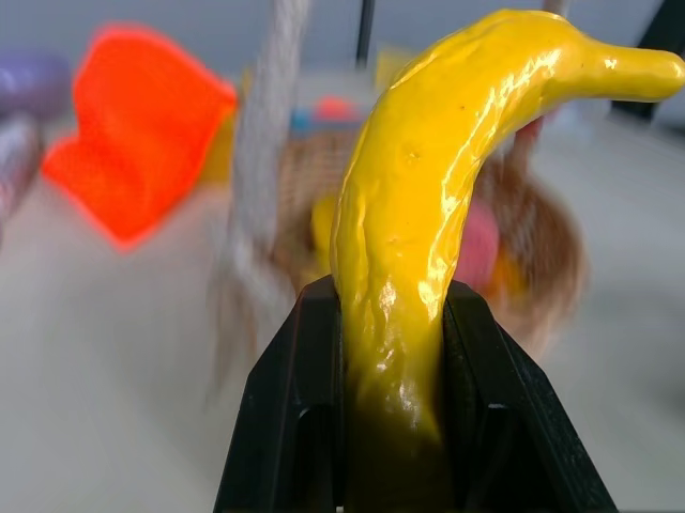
[INFO] nearer the camera, the point at (x=416, y=430) or the point at (x=200, y=191): the point at (x=416, y=430)
[INFO] more distant of the point at (x=32, y=203) / the point at (x=459, y=83): the point at (x=32, y=203)
[INFO] the point at (x=168, y=63) to the point at (x=459, y=83) dist: 34.7 cm
[INFO] 3D distance between the point at (x=32, y=203) and the point at (x=355, y=372): 40.1 cm
[INFO] closest between the point at (x=355, y=372) and the point at (x=94, y=214): the point at (x=355, y=372)
[INFO] the point at (x=168, y=63) range from camera: 35.9 cm
